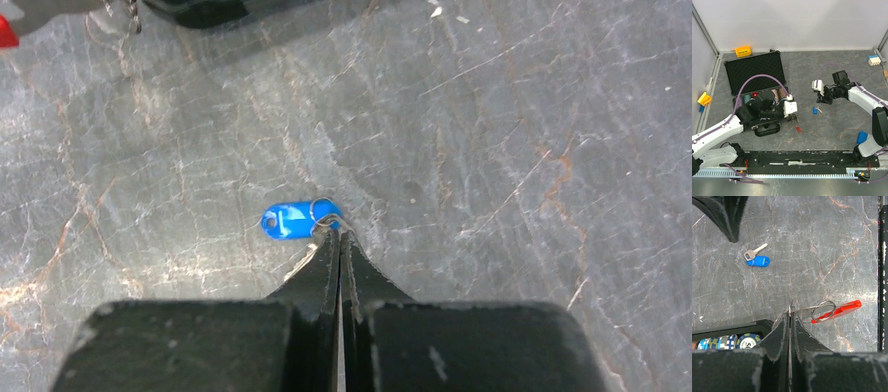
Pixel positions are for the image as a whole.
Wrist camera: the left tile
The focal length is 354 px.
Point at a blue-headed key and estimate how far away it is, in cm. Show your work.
Position in the image: (287, 221)
Endpoints: (299, 202), (302, 237)
Size in pixels = √((302 − 299)² + (237 − 202)²) = 35 px
Real size ≈ 2.2 cm
Distance from the camera = focal length × real size ÷ size in pixels = 354 × 2.2 ÷ 35 = 22.3 cm
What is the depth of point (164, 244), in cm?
21.6
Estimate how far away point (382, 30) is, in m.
0.223
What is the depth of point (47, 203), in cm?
21.2
